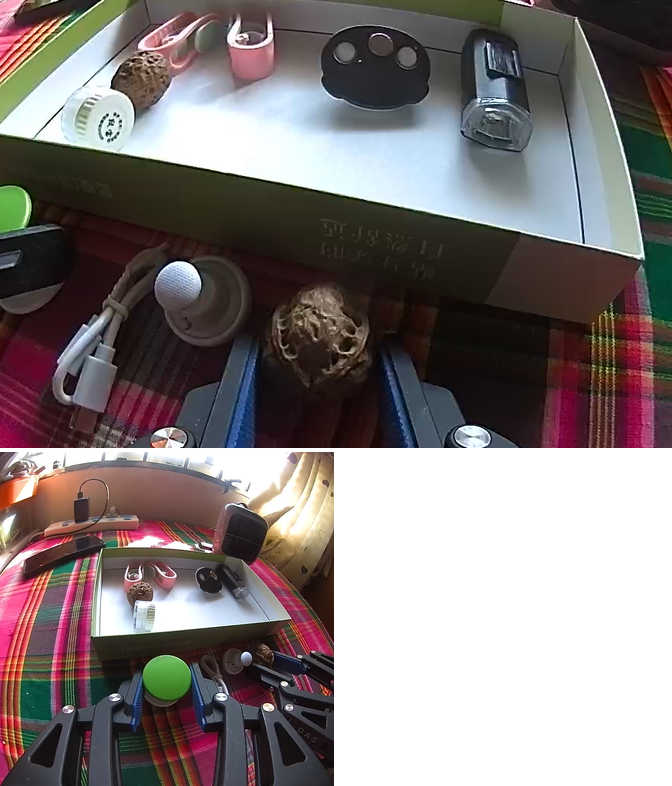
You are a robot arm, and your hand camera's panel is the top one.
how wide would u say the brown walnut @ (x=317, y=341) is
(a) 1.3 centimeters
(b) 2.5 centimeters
b
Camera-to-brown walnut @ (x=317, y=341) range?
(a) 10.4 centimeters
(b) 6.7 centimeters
a
